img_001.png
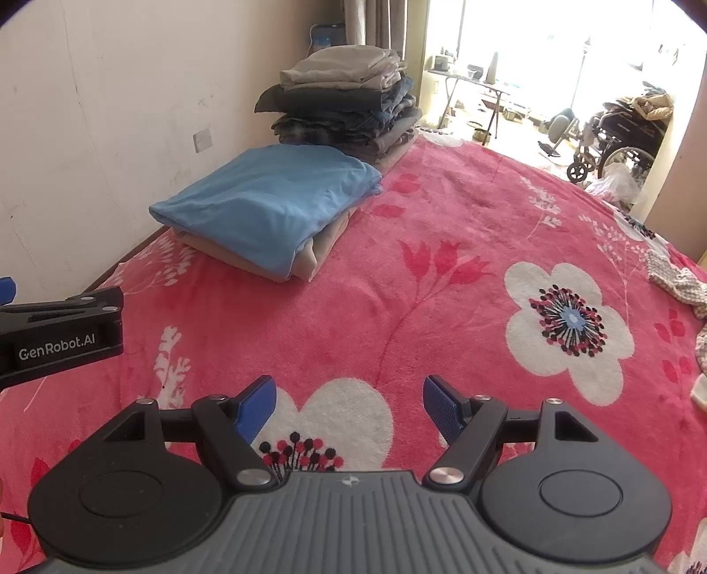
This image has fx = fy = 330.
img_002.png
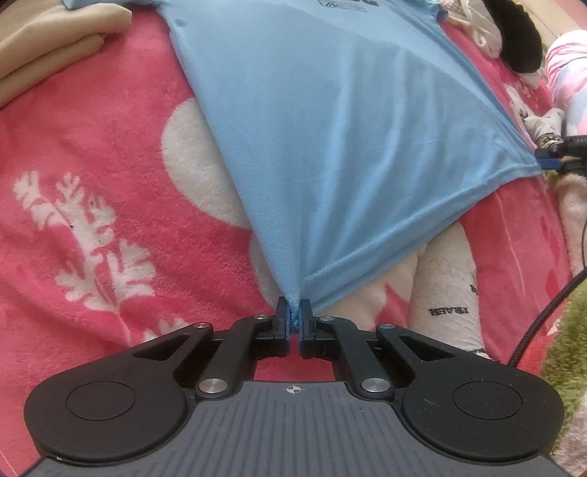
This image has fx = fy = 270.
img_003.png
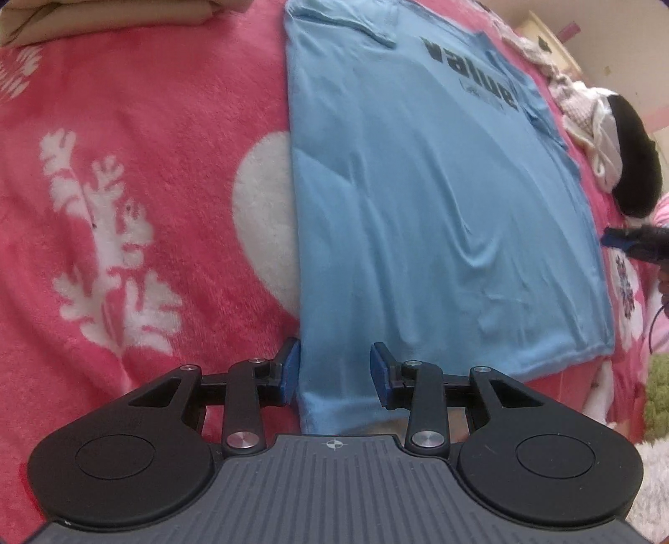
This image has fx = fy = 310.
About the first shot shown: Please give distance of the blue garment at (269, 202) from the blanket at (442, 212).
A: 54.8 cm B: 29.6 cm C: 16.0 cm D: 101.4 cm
B
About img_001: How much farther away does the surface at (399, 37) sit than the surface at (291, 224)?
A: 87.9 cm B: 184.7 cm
A
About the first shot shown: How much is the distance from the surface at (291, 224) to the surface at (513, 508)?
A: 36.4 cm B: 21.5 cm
A
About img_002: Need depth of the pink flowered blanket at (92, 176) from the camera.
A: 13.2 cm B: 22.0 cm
A
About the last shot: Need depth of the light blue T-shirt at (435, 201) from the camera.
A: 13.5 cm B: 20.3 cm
B
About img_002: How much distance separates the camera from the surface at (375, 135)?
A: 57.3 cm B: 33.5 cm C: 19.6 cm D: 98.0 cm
C
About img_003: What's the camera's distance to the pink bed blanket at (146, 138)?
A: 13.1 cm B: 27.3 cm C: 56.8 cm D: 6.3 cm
A
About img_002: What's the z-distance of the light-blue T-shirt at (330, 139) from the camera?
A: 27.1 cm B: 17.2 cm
B
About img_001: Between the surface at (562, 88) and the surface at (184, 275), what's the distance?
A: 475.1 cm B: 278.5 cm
B
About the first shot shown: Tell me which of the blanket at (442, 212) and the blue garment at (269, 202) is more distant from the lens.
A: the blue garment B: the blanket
B
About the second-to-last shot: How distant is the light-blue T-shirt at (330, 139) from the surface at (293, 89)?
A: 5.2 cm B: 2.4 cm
A
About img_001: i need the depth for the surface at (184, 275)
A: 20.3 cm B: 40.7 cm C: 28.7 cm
B
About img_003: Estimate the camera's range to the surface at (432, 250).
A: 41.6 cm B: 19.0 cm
B
